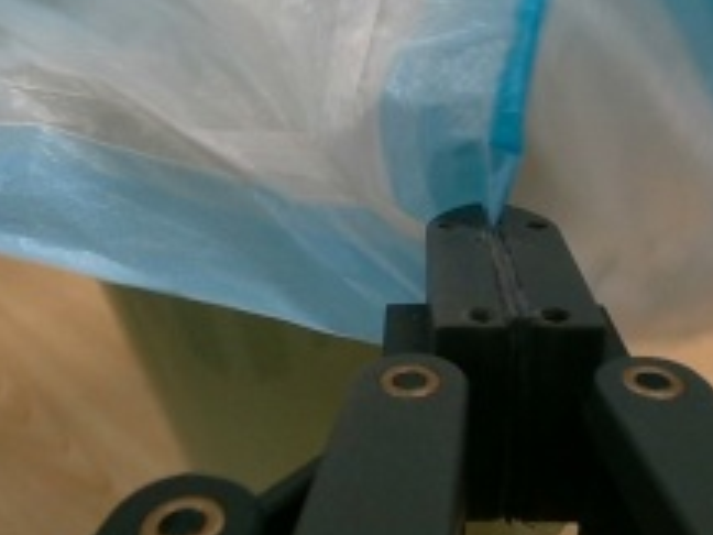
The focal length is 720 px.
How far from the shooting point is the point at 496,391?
7.9 cm

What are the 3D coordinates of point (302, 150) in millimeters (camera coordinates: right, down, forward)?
(-10, -22, 133)

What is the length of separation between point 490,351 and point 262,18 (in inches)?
3.30

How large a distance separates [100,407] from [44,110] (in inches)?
10.46

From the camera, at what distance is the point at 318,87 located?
12.9cm

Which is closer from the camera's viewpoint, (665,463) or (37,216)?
(665,463)

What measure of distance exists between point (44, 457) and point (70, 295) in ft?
0.518

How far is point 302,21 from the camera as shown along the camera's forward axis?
0.423ft

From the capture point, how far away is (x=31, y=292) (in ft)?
1.640

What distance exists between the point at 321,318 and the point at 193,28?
6.1 cm

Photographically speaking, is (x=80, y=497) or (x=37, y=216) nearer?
(x=37, y=216)

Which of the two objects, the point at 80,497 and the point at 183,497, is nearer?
the point at 183,497

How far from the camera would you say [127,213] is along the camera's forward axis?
141 mm

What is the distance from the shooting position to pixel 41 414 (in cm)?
38.2

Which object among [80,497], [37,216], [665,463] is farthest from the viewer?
[80,497]

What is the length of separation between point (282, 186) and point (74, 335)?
34.9cm

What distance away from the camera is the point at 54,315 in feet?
1.537

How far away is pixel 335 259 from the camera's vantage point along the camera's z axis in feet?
0.453

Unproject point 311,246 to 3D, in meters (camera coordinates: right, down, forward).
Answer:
(-0.008, -0.004, 0.138)

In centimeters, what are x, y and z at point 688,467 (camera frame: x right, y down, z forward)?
(2.7, 1.6, 5.7)

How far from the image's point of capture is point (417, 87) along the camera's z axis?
4.69 inches

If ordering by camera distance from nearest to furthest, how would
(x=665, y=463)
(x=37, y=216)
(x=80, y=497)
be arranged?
(x=665, y=463) → (x=37, y=216) → (x=80, y=497)

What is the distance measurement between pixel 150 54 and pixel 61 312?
0.368 meters
